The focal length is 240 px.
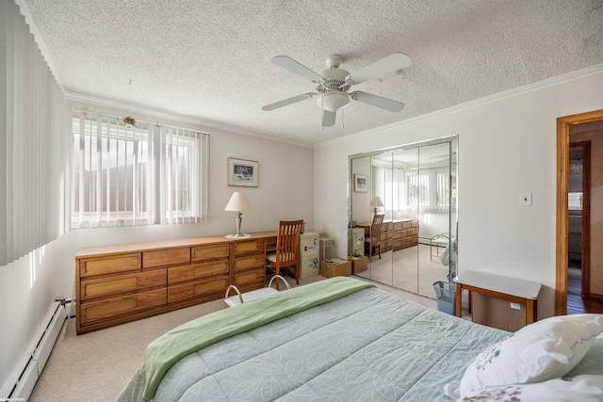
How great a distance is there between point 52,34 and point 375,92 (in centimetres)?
264

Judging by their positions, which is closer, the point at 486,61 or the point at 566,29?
the point at 566,29

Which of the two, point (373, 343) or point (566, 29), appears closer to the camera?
point (373, 343)

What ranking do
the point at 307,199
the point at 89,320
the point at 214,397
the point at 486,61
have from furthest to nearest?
the point at 307,199 > the point at 89,320 > the point at 486,61 > the point at 214,397

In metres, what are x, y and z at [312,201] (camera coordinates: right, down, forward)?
(0.23, 0.00, 5.01)

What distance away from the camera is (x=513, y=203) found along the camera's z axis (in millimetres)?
2484

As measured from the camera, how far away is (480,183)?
2.72 metres

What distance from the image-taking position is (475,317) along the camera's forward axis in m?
2.40

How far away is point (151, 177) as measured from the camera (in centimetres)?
304

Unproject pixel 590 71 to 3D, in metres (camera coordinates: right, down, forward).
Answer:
(2.46, -1.11, 2.04)

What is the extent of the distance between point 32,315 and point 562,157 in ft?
15.7

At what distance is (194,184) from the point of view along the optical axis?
134 inches

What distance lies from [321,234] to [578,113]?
364 cm

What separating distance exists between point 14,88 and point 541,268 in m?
4.23

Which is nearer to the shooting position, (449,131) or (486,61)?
(486,61)

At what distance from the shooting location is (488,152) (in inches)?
105

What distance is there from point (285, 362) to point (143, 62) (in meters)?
2.43

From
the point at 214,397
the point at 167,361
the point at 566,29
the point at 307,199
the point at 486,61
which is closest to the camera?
the point at 214,397

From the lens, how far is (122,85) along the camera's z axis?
2408 millimetres

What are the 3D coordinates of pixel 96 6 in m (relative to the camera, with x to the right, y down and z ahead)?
(-1.22, -1.16, 1.42)

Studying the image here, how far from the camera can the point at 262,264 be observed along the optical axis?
3525 millimetres

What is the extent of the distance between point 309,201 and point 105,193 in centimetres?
328

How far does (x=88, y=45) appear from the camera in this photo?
1787mm
